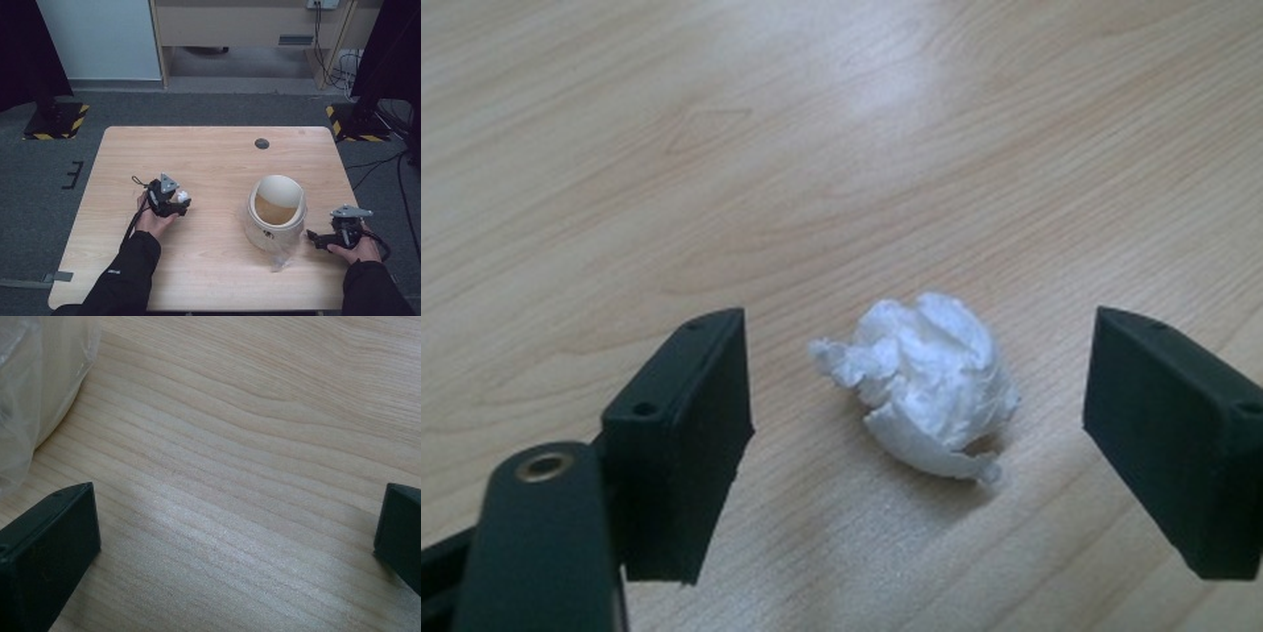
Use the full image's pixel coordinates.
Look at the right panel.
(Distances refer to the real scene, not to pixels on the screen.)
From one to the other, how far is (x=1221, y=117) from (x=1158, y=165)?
0.099 ft

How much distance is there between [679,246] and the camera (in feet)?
0.556

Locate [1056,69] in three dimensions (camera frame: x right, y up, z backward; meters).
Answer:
(0.073, 0.084, -0.191)

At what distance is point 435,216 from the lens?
18.8cm

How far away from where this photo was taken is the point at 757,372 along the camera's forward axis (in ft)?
0.474

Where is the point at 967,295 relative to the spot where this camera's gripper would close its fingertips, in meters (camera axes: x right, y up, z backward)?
(0.019, 0.013, -0.036)

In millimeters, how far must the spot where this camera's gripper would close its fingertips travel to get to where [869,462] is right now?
31

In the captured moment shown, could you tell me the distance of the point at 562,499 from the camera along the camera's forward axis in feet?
0.202

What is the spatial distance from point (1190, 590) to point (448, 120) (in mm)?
271

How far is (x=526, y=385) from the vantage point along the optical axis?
151 mm

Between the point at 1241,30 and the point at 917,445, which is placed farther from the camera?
the point at 1241,30

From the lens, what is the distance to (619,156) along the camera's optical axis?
194mm

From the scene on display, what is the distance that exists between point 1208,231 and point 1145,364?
0.093 metres

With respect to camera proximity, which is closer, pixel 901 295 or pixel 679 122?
pixel 901 295

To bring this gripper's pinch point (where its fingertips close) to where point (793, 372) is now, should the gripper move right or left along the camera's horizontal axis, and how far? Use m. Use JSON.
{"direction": "left", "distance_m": 0.025}

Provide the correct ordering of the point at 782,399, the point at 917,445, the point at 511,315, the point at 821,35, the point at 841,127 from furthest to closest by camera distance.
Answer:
the point at 821,35, the point at 841,127, the point at 511,315, the point at 782,399, the point at 917,445

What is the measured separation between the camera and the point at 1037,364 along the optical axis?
0.136 meters

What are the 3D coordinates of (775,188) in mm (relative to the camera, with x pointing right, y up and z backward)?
(-21, 39, -177)

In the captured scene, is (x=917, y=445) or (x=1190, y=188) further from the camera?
(x=1190, y=188)

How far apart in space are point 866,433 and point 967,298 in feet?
0.145

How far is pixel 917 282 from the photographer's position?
0.500 feet

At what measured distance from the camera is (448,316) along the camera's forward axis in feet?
0.544

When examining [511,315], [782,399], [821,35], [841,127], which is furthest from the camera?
[821,35]

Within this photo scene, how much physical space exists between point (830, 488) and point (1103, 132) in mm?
135

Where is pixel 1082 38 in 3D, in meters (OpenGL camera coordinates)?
(0.085, 0.098, -0.199)

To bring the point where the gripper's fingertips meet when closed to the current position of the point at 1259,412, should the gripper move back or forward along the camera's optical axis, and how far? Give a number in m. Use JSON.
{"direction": "back", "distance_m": 0.047}
